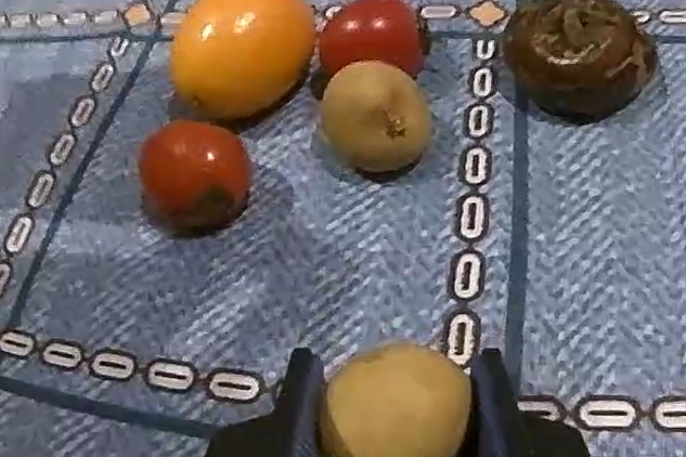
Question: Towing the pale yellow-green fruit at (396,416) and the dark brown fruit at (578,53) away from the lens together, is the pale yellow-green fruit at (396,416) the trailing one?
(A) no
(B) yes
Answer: (B) yes

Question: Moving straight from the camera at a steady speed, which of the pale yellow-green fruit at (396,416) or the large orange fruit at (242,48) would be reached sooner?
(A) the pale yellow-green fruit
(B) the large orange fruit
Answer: (A) the pale yellow-green fruit

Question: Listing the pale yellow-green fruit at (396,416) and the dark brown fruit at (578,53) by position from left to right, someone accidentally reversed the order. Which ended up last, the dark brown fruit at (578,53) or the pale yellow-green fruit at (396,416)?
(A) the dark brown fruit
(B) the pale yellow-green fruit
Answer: (B) the pale yellow-green fruit

